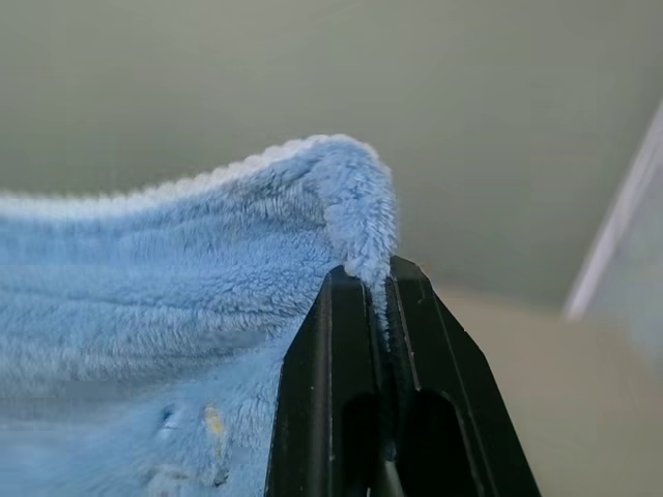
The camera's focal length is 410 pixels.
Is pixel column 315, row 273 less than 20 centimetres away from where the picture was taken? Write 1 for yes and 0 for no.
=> 1
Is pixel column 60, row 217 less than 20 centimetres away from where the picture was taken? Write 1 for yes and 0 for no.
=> 1
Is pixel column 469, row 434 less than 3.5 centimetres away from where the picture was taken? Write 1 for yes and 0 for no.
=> 0
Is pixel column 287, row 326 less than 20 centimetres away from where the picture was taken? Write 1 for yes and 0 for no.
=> 1
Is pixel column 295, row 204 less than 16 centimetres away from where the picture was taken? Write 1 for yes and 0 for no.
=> 1
